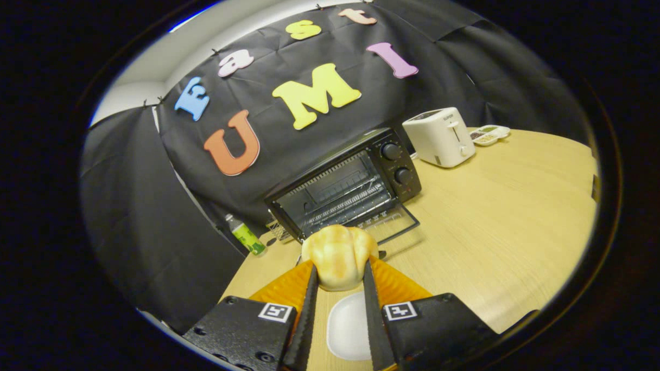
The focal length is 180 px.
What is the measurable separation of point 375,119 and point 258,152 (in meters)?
0.558

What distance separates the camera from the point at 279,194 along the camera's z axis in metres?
0.387

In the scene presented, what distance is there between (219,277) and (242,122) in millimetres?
903

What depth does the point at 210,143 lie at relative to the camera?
0.782m

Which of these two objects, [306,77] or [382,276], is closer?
[382,276]

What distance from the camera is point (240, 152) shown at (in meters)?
0.782

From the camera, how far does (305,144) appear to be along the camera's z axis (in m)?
0.753

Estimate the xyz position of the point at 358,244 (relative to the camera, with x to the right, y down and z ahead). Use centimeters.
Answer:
(2.2, 5.4, 13.3)

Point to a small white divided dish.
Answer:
(489, 135)

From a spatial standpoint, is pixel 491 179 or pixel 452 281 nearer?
pixel 452 281

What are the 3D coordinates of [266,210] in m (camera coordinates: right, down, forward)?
(-0.311, 0.135, 0.826)

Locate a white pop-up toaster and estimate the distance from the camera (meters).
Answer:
[439,136], 0.357 meters

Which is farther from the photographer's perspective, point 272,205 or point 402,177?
point 272,205

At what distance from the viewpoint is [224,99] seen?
0.746 metres

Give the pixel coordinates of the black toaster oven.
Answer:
(349, 184)

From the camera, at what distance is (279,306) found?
61 millimetres

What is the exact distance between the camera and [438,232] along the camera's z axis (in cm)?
24.5

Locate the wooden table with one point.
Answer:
(504, 224)

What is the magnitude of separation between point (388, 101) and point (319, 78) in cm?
34.6

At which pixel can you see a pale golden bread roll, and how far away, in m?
(339, 257), 0.120 m

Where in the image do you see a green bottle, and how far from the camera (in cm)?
[246,235], 54.7 cm

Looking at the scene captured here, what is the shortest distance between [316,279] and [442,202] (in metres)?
0.310

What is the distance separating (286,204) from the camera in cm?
41.3
